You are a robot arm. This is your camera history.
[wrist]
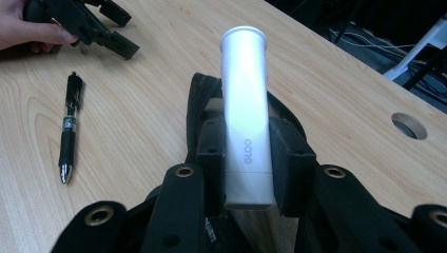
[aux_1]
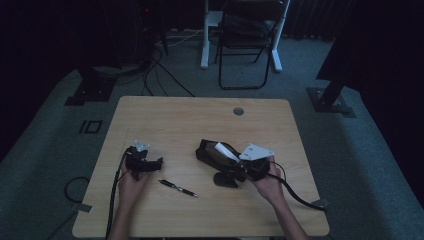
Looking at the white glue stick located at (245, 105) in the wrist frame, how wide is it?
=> approximately 2.0 cm
